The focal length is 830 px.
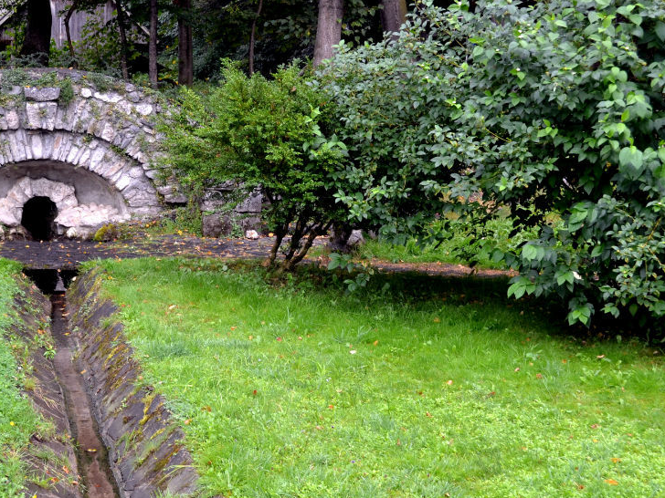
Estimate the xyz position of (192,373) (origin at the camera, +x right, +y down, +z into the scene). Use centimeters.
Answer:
(-107, 95, 631)

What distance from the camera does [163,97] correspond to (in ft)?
48.5

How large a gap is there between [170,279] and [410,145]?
355 centimetres

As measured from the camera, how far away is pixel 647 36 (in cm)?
662

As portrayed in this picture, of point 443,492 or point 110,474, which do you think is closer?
point 443,492

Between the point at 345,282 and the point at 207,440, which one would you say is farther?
the point at 345,282

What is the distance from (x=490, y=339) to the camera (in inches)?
286

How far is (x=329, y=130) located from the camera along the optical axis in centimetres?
849

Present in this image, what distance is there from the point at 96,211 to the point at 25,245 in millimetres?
2398

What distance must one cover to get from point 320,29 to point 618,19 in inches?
359

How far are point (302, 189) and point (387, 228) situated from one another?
3.05 ft

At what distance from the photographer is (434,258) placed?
11.8 metres

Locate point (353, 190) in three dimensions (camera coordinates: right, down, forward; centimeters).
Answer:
(20, -58, 820)

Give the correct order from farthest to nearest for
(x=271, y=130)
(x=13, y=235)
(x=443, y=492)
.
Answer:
1. (x=13, y=235)
2. (x=271, y=130)
3. (x=443, y=492)

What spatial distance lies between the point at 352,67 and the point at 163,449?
4355 millimetres

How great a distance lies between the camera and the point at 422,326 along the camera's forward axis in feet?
25.2

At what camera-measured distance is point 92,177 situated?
593 inches

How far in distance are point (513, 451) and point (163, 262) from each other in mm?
6695

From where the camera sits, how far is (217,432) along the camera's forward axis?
17.2 ft

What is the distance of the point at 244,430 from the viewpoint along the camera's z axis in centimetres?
527

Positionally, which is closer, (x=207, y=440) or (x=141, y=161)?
(x=207, y=440)

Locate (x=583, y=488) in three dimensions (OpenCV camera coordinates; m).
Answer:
(1.30, 1.25, 4.51)

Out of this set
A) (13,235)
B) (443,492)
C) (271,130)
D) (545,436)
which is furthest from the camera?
(13,235)
